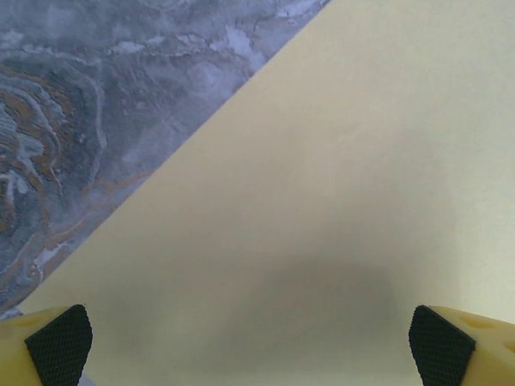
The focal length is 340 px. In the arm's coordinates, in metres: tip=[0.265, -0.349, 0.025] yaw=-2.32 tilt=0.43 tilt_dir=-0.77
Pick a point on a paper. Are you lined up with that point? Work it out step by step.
Paper: pixel (342, 198)
Where the gripper would land: (249, 313)
Error right in the image ≈ 0.027 m
Error up in the image ≈ 0.034 m
Image right, in the arm's axes = (cos(yaw), sin(yaw)) = (cos(-2.32), sin(-2.32)) = (-0.681, -0.732)
Image up, in the arm's axes = (-sin(yaw), cos(yaw)) = (0.732, -0.681)
Move = error right × image right + error up × image up = 0.027 × (-0.681, -0.732) + 0.034 × (0.732, -0.681) = (0.007, -0.043) m
Goal = tip + move = (0.265, -0.349) + (0.007, -0.043) = (0.272, -0.392) m
Distance to move = √(0.007² + (-0.043)²) = 0.044 m
Lined up (within 0.02 m)? 0.044 ≥ 0.02, so no
